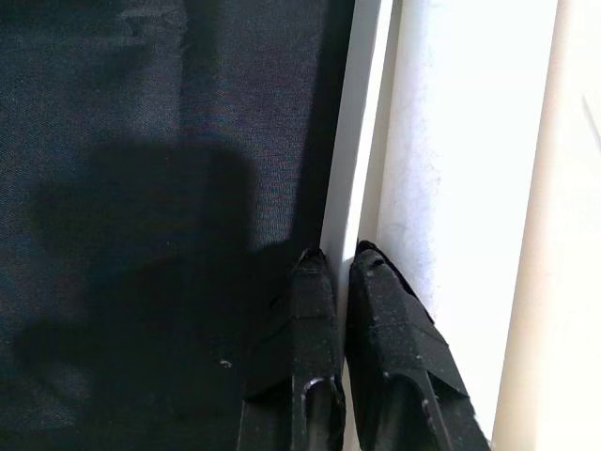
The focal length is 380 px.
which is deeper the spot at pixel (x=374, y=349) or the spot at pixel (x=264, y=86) spot at pixel (x=264, y=86)
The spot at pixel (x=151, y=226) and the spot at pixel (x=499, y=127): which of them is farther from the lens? spot at pixel (x=151, y=226)
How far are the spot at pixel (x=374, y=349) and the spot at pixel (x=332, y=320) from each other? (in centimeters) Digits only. 0.9
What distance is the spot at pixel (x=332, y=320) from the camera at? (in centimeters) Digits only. 6.9
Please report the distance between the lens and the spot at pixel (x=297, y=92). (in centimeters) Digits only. 12.6
